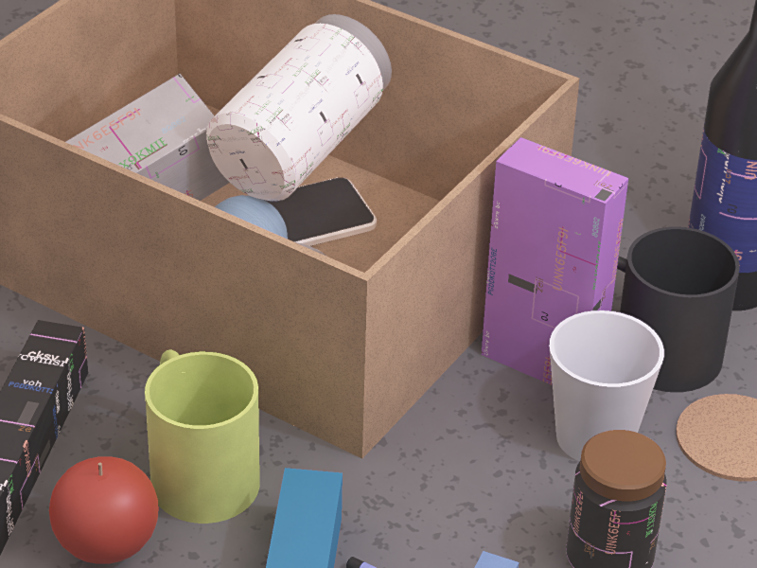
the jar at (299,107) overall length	0.16 meters.
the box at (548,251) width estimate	0.09 meters.
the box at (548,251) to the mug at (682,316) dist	0.12 meters.
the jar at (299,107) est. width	0.08 meters.
